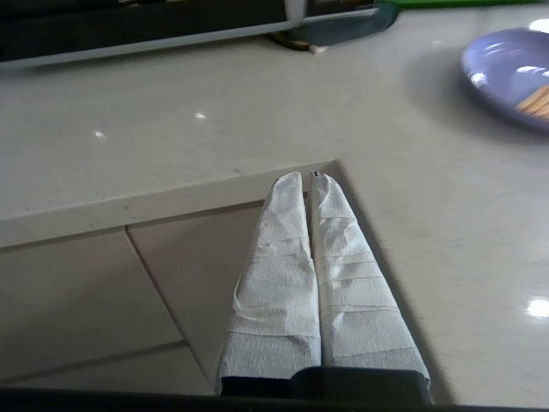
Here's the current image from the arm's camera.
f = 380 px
Query: Which one is closer to the lens, the spot at (491, 73) or the spot at (353, 166), in this image? Answer in a sentence.
Result: Of the spot at (353, 166) and the spot at (491, 73), the one nearer the lens is the spot at (353, 166).
Query: Can you tell how far the spot at (548, 152) is from the camera? Answer in a sentence.
Result: From the look of it, the spot at (548, 152) is 34.7 centimetres from the camera.
Query: Which has the lower depth value, the spot at (243, 93) or the spot at (129, 164)? Answer in a sentence.
Result: Comparing the spot at (243, 93) and the spot at (129, 164), the smaller distance from the camera belongs to the spot at (129, 164).
Query: i need the depth for the spot at (222, 128)
Answer in a sentence.
Result: In this image, the depth of the spot at (222, 128) is roughly 40.2 centimetres.
Query: Can you tell how far the spot at (475, 62) is from the camera? Answer in a sentence.
Result: Looking through the camera, the spot at (475, 62) is about 42.5 centimetres away.
Query: Now find how far the spot at (129, 164) is from the spot at (222, 128). Answer in a sentence.
Result: Taking depth into account, the spot at (222, 128) and the spot at (129, 164) are 10.2 centimetres apart.
